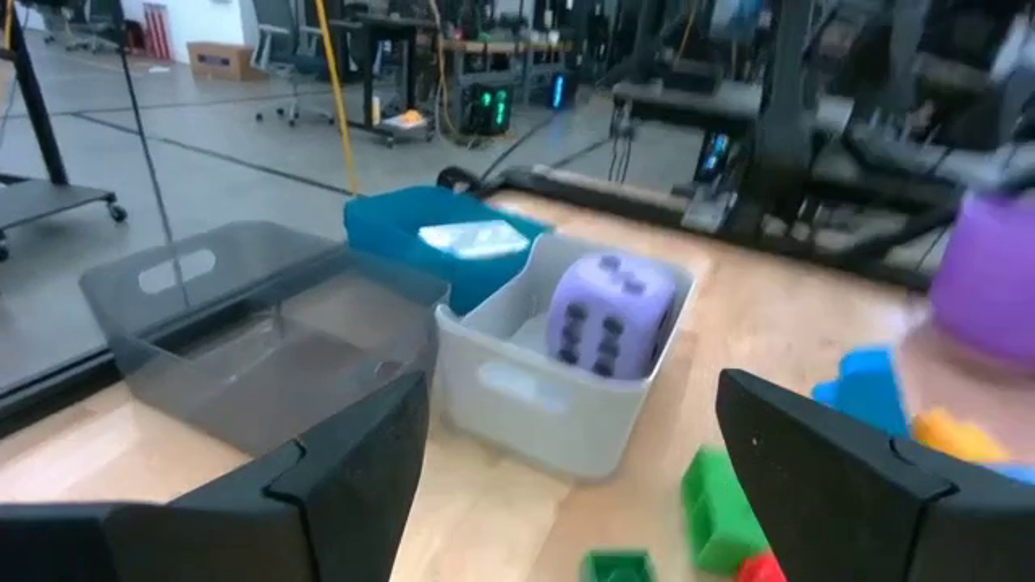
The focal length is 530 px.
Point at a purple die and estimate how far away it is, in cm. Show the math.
Location: (616, 291)
Edges: (551, 301), (661, 326)
Apparent size = √((661 − 551)² + (326 − 301)²) = 113 px
Real size ≈ 8.0 cm
Depth = focal length × real size ÷ apparent size = 530 × 8.0 ÷ 113 = 37.5 cm
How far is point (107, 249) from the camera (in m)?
2.28
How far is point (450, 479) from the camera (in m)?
0.32
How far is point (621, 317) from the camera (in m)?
0.36
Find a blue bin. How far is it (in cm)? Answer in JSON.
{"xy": [397, 241], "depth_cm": 47.2}
